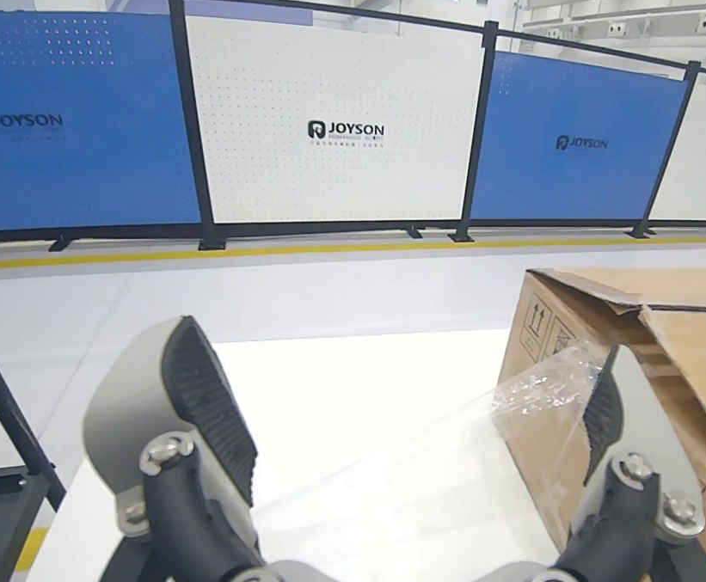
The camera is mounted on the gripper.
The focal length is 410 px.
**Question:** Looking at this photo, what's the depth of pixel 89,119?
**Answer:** 200.1 centimeters

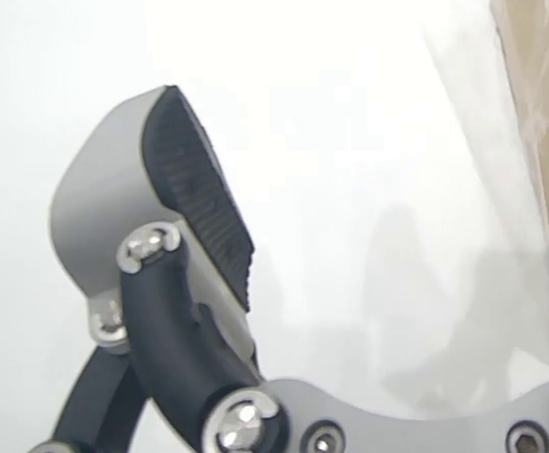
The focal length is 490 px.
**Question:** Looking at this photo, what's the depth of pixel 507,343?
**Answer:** 21.9 centimeters

